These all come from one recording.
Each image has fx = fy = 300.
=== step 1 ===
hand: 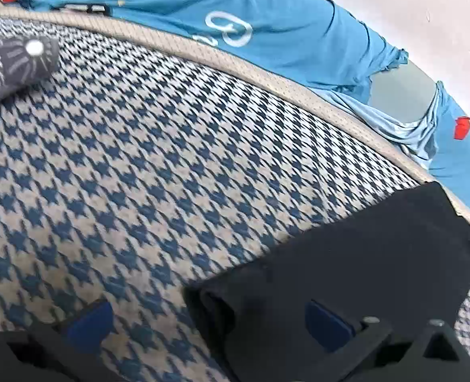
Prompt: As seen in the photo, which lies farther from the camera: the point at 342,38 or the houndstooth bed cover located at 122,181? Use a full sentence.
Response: Of the point at 342,38 and the houndstooth bed cover located at 122,181, the camera is farther from the point at 342,38.

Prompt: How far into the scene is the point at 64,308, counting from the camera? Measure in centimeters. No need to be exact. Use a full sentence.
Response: The image puts the point at 64,308 at a depth of 14 cm.

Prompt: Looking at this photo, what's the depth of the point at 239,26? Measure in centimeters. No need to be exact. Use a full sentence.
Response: The z-distance from the camera to the point at 239,26 is 41 cm.

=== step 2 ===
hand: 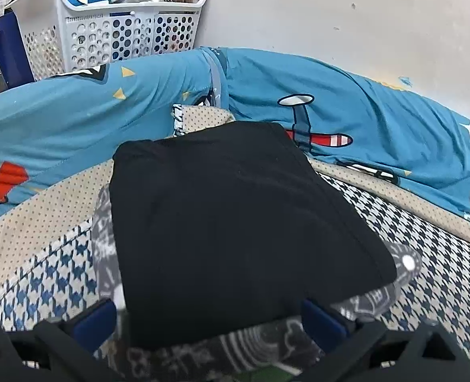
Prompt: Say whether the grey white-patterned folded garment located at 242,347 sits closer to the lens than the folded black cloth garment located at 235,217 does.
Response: Yes.

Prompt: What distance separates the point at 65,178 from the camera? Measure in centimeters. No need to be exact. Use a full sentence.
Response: In this image, the depth of the point at 65,178 is roughly 38 cm.

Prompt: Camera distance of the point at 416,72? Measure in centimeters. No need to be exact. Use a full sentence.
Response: The camera sees the point at 416,72 at a depth of 49 cm.

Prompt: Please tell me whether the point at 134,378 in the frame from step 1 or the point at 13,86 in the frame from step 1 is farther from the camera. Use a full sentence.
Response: Comparing how far the point at 134,378 in the frame from step 1 and the point at 13,86 in the frame from step 1 are from the camera, the farther is the point at 13,86 in the frame from step 1.

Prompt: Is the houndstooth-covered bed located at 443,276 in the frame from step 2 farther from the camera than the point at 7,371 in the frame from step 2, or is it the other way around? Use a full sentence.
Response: Checking the houndstooth-covered bed located at 443,276 in the frame from step 2 against the point at 7,371 in the frame from step 2, the farther from the camera turns out to be the houndstooth-covered bed located at 443,276 in the frame from step 2.

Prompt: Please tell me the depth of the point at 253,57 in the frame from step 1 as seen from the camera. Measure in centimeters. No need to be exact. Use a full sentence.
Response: The distance between the lens and the point at 253,57 in the frame from step 1 is 43 cm.

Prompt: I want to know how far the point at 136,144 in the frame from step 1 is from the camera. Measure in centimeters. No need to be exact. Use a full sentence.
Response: The distance from the camera to the point at 136,144 in the frame from step 1 is 26 cm.

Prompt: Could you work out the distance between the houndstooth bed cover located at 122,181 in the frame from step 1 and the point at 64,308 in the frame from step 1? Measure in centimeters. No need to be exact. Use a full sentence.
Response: The Euclidean distance from the houndstooth bed cover located at 122,181 in the frame from step 1 to the point at 64,308 in the frame from step 1 measures 11 cm.

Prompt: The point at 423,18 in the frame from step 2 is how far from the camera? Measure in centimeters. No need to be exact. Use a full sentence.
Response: The point at 423,18 in the frame from step 2 is at a depth of 43 cm.

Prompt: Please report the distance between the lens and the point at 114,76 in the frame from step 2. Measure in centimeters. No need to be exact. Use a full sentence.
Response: From where the picture was taken, the point at 114,76 in the frame from step 2 is about 41 cm away.

